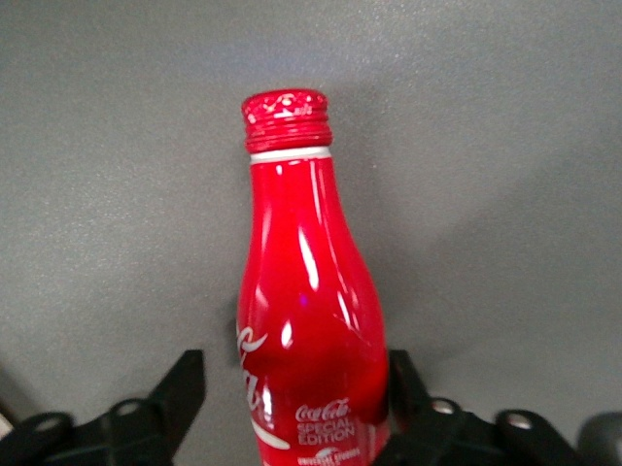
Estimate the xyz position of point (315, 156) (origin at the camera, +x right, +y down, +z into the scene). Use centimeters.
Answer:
(0.0, -2.3, 11.4)

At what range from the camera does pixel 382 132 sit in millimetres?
146

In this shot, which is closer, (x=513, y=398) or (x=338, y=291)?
(x=338, y=291)

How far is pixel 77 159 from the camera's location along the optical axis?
149 millimetres

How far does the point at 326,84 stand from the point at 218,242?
0.249ft

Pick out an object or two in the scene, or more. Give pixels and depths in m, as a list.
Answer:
- bottle (306, 291): 0.111 m

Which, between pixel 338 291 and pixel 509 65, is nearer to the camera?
pixel 338 291

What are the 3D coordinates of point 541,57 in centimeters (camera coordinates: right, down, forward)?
(8.6, -6.7, 14.1)

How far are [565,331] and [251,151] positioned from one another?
15.1 cm

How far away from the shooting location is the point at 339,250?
0.382 ft

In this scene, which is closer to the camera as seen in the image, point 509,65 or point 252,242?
point 252,242

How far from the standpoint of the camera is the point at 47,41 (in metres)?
0.141

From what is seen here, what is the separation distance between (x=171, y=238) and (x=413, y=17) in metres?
0.128

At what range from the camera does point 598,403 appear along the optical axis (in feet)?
0.545

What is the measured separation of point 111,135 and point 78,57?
31 mm

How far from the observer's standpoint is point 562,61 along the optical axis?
14.2 centimetres

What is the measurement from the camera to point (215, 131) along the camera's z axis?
0.146 m

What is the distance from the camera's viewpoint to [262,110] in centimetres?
11.0
